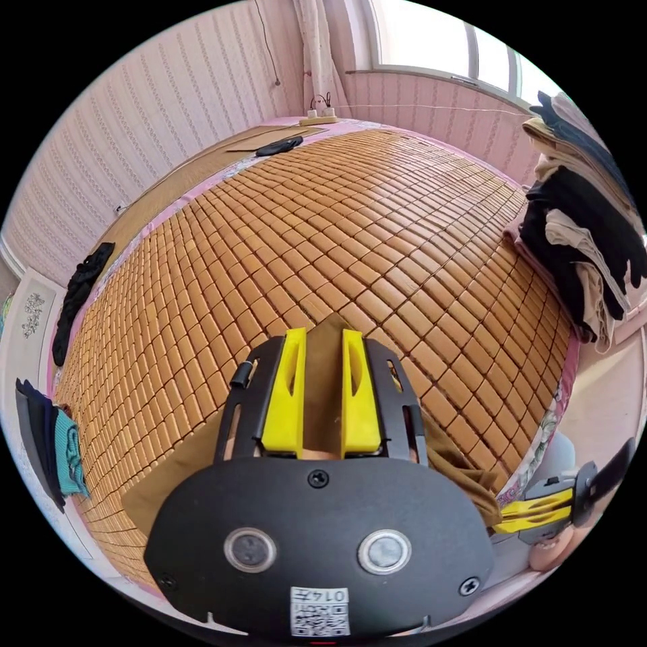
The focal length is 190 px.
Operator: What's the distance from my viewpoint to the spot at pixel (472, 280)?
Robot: 0.216 m.
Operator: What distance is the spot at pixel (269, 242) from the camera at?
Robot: Roughly 0.283 m from the viewpoint.
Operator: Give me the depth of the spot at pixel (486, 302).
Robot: About 0.200 m.
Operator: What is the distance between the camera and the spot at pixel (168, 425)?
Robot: I'd estimate 0.186 m.
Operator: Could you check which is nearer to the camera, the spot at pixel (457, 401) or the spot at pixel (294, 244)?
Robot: It's the spot at pixel (457, 401).
